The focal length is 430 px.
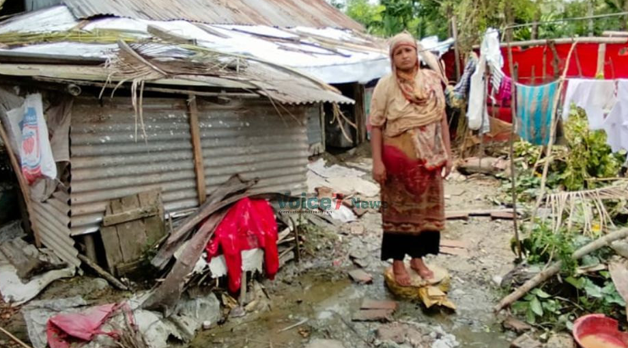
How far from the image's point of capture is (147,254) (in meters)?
4.28

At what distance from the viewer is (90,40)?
199 inches

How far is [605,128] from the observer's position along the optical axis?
4818 millimetres

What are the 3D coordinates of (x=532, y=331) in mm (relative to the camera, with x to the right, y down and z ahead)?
(1726, 1247, 3367)

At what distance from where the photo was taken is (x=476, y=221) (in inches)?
237

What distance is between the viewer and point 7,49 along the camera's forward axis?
15.0 ft

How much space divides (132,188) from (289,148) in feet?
5.88

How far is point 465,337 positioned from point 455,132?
289 inches

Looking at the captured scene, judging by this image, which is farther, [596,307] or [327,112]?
[327,112]

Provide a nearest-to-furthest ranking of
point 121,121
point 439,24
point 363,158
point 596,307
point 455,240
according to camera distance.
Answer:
point 596,307 < point 121,121 < point 455,240 < point 363,158 < point 439,24

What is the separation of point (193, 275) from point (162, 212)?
0.82 m

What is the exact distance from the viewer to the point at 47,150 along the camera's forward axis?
3694 millimetres

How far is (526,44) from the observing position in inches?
331

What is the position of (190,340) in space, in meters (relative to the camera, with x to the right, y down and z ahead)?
(-1.01, 1.36, 3.60)

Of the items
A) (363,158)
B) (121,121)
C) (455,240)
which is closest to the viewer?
(121,121)

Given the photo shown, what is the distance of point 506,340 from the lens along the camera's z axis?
334 cm

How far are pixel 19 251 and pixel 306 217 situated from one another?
10.4 feet

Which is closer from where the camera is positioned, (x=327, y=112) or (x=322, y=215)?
(x=322, y=215)

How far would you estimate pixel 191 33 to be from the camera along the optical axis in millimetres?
6776

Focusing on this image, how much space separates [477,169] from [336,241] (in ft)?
13.3

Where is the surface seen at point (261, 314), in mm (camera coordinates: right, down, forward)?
(-471, 1271, 3968)

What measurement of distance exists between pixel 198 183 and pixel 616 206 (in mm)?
4607

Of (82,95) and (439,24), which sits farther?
(439,24)
